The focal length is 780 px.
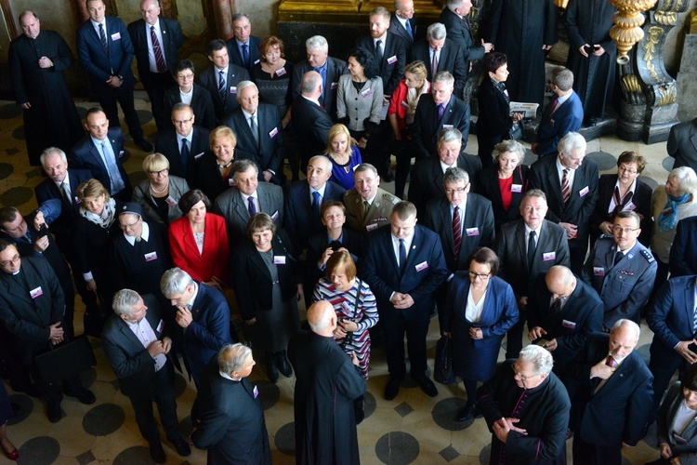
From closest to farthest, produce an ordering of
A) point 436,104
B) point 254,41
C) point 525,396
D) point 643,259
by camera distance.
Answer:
point 525,396 → point 643,259 → point 436,104 → point 254,41

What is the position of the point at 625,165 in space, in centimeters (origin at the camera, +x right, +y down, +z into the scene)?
(204, -49, 574)

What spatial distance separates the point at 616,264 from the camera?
527 cm

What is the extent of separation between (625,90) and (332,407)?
5.73 meters

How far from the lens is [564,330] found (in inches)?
201

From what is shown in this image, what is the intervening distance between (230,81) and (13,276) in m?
3.01

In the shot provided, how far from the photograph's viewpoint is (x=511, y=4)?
819 centimetres

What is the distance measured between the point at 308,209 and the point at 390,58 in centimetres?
238

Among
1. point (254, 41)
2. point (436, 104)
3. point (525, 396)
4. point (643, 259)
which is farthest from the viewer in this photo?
point (254, 41)

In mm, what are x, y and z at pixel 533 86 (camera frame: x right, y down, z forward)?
(2075, -1628, 8750)

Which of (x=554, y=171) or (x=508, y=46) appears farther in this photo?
(x=508, y=46)

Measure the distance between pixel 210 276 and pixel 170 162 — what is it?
4.38 ft

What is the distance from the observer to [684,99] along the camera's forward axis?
8.86 metres

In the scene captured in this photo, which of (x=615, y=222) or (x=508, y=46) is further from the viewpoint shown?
(x=508, y=46)

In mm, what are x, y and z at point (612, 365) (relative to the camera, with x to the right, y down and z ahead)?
(1563, 788, 4621)

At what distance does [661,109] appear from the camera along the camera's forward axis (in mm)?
8602

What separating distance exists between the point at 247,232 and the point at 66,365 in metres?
1.66

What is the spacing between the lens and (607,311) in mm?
5395

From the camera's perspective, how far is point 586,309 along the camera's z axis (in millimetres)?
4992

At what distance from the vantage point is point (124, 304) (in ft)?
15.8

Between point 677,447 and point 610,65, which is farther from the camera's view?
point 610,65

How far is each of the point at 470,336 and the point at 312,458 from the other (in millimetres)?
1318

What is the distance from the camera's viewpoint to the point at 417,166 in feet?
20.3
